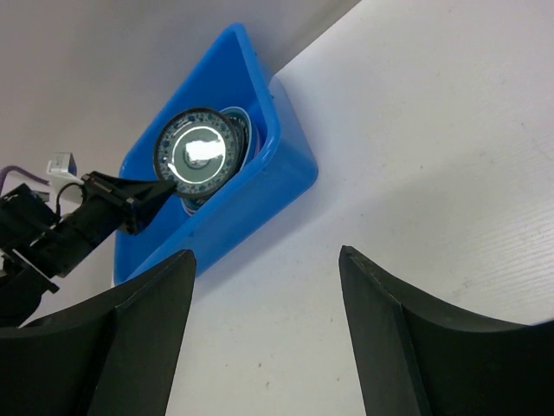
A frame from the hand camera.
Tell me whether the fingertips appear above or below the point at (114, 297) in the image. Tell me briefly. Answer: In the image, the fingertips are above the point at (114, 297).
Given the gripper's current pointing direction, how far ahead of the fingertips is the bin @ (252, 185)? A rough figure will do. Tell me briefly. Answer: Estimated 0.21 m.
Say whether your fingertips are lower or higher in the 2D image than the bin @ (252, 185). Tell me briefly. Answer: In the 2D image, the fingertips appear lower than the bin @ (252, 185).
